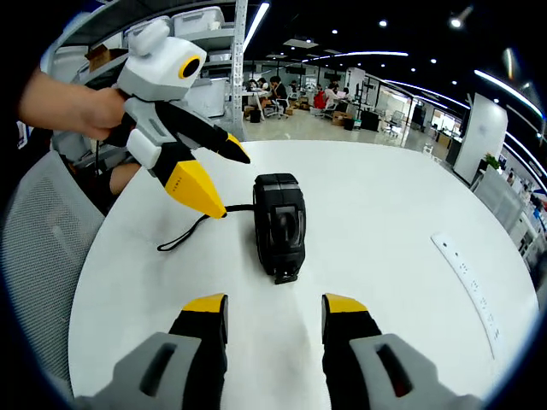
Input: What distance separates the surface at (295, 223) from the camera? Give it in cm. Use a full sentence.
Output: Looking through the camera, the surface at (295, 223) is about 15.7 centimeters away.
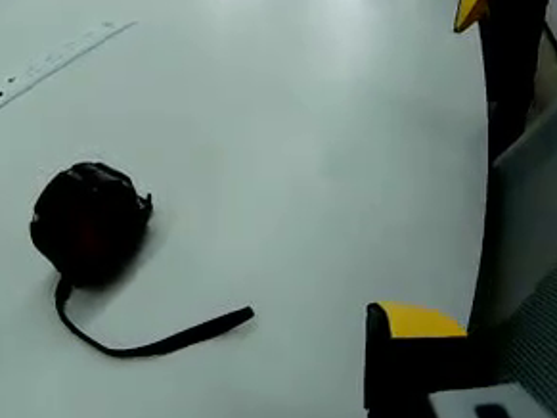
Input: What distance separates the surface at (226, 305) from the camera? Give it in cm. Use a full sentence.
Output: Looking through the camera, the surface at (226, 305) is about 31.2 centimeters away.
